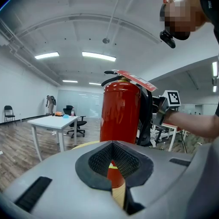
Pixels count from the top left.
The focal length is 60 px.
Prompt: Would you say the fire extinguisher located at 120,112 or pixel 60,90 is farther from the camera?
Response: pixel 60,90

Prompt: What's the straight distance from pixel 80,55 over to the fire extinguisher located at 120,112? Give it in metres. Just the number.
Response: 4.21

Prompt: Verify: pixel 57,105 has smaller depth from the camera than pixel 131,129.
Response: No.

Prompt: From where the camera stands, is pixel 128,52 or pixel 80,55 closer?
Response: pixel 128,52

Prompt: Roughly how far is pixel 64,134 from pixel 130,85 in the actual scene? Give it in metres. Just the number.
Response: 2.67

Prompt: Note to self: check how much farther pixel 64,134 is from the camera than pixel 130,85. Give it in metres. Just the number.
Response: 1.84

